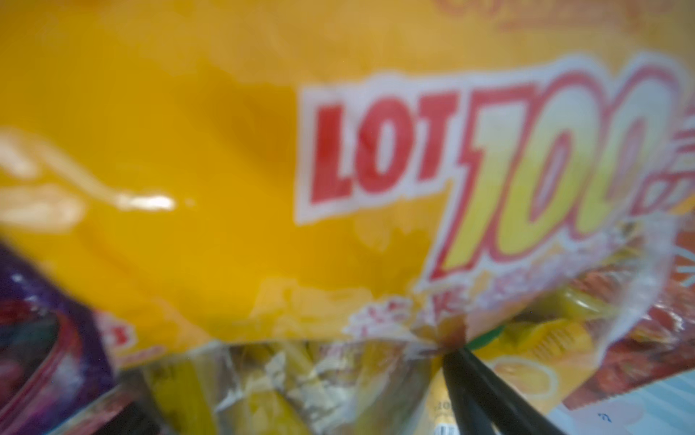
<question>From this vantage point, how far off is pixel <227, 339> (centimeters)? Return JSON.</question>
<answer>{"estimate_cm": 6.0}</answer>
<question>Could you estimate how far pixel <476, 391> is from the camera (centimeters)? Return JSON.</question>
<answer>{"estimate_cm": 7.4}</answer>
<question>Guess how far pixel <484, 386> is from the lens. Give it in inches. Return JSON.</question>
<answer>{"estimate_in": 2.8}</answer>
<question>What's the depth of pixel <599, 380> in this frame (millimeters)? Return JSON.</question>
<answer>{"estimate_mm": 104}</answer>
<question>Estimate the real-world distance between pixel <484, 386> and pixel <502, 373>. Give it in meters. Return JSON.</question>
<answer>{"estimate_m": 0.023}</answer>
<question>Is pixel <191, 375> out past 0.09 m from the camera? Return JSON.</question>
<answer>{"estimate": false}</answer>
